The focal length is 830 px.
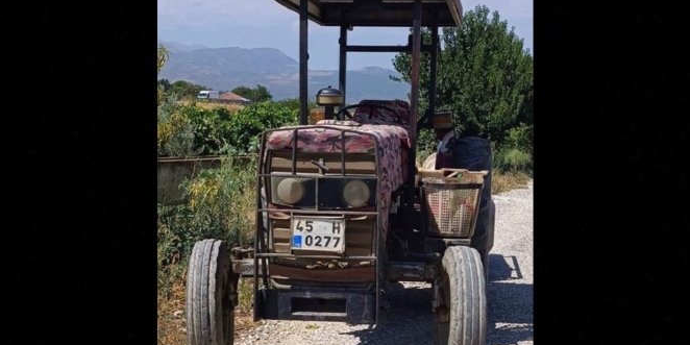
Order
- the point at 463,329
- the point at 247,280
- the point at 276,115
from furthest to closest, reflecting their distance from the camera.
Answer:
the point at 276,115
the point at 247,280
the point at 463,329

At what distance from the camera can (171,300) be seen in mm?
6983

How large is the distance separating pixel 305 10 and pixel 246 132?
9.62 m

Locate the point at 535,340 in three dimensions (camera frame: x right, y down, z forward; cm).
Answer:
(95, 84, 413)

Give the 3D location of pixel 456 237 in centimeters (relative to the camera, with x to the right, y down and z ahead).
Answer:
(80, 46, 596)

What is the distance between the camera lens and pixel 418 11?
579 centimetres

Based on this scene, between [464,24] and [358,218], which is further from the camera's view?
[464,24]

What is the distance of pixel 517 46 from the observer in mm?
19615

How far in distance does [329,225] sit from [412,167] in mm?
1383

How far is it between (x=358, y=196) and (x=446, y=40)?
48.4 feet

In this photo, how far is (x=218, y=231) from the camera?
813 cm

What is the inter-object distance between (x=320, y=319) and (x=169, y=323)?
1.89m

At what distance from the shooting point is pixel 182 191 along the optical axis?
9.21 meters

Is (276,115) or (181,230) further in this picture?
(276,115)

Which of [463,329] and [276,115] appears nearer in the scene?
[463,329]

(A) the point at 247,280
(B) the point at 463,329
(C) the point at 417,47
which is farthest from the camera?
(A) the point at 247,280

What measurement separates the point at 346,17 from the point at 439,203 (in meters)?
2.36

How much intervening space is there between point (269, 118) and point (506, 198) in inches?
199

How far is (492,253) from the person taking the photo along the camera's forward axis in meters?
9.92

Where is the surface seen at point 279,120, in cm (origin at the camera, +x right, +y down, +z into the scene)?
(-136, -109, 1731)

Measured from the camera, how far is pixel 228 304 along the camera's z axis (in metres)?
5.51

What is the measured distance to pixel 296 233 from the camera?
502 cm

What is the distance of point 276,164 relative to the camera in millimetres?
5167
